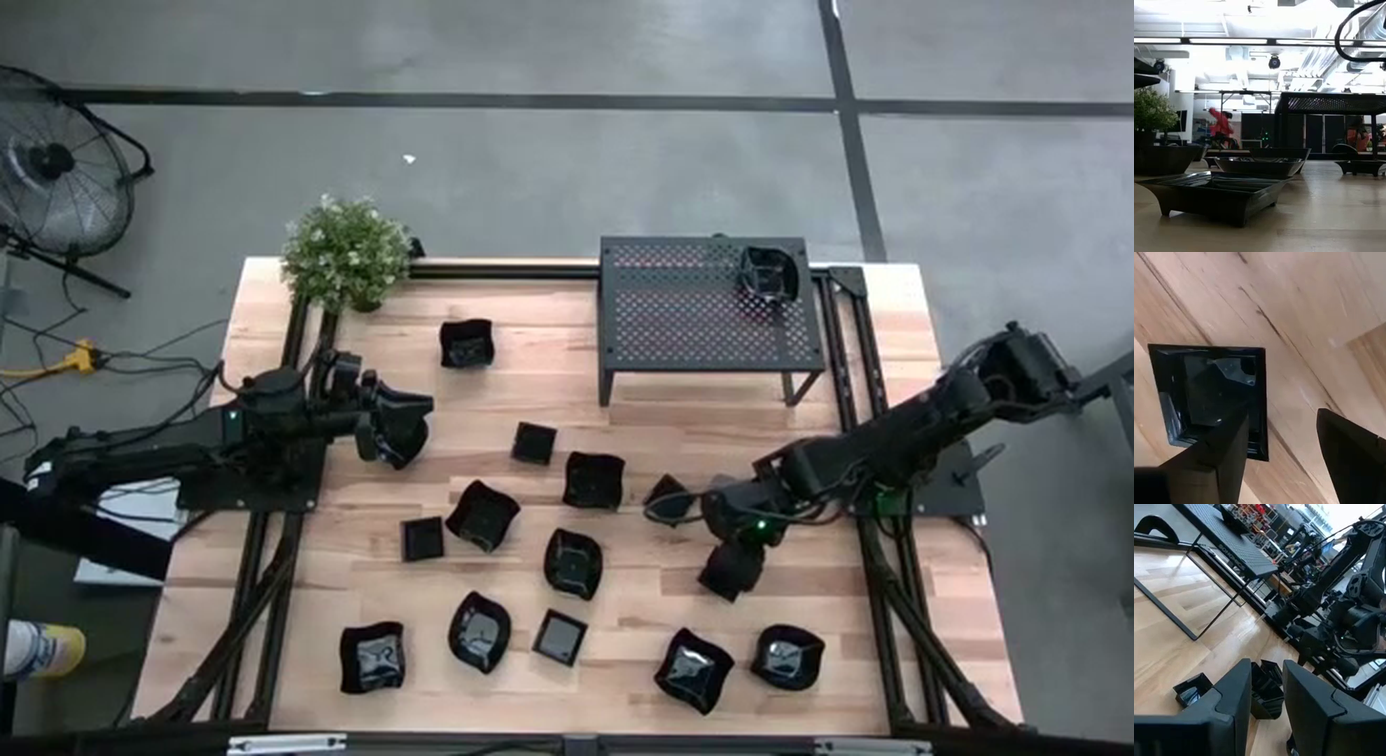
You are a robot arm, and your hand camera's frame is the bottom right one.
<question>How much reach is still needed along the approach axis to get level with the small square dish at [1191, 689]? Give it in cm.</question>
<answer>16.0 centimeters</answer>
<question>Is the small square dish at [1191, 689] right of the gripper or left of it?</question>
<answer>left</answer>
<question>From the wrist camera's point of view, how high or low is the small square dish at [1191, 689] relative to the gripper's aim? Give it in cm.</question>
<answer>11.9 centimeters down</answer>
